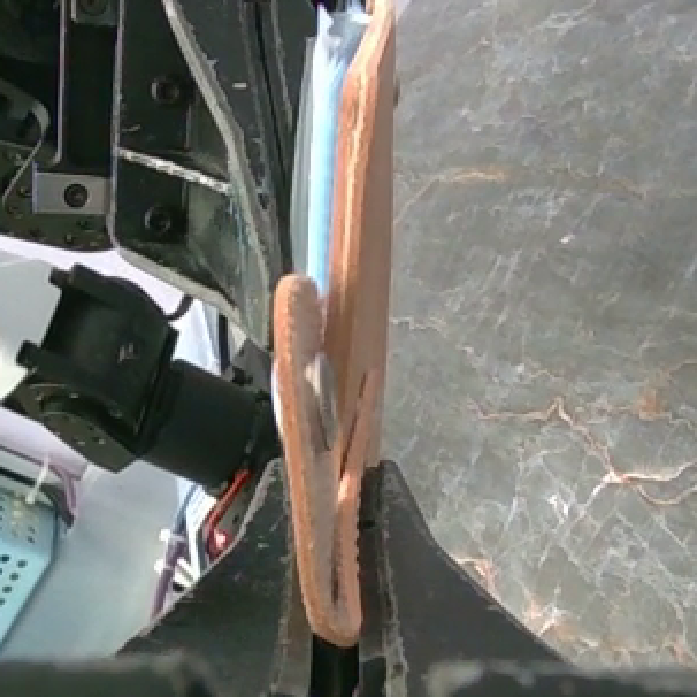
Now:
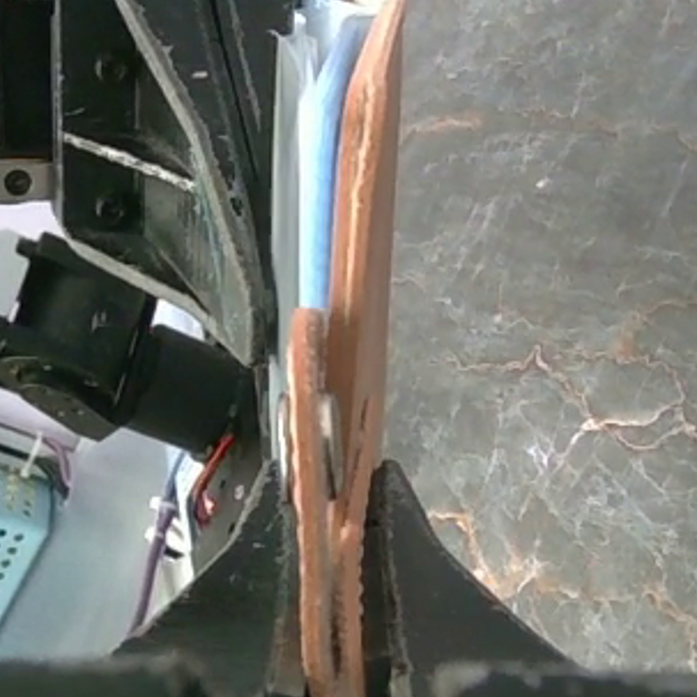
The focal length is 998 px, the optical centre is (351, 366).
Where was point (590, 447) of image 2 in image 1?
[611, 499]
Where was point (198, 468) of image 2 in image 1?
[211, 502]
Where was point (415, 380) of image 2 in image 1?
[434, 426]
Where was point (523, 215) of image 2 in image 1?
[546, 268]
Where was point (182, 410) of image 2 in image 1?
[199, 443]
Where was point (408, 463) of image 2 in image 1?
[426, 507]
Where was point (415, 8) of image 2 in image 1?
[440, 60]
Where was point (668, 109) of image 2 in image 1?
[693, 174]
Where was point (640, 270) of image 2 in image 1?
[664, 329]
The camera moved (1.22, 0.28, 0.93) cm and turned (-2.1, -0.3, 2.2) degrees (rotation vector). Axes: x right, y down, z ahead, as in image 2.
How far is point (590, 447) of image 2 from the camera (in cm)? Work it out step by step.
Same point in image 1: (611, 499)
Lens distortion: small
Corrected for the turn = (611, 499) rotated by (2.1, 0.3, -2.2) degrees = (620, 452)
Disparity in x = 620 − 590 = 30 px
Pixels from centre = 620 − 351 = 269 px
Depth = (focal length × move right − pixels from centre × move ahead) / disparity = (998 × 1.22 − 269 × 0.93) / 30 = (1217.56 − 250.17) / 30 = 967.39 / 30 = 32.2 cm
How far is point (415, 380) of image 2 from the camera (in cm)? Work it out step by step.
Same point in image 1: (434, 426)
Lens distortion: small
Corrected for the turn = (434, 426) rotated by (2.1, 0.3, -2.2) degrees = (441, 386)
Disparity in x = 441 − 415 = 26 px
Pixels from centre = 441 − 351 = 90 px
Depth = (focal length × move right − pixels from centre × move ahead) / disparity = (998 × 1.22 − 90 × 0.93) / 26 = (1217.56 − 83.7) / 26 = 1133.86 / 26 = 43.6 cm
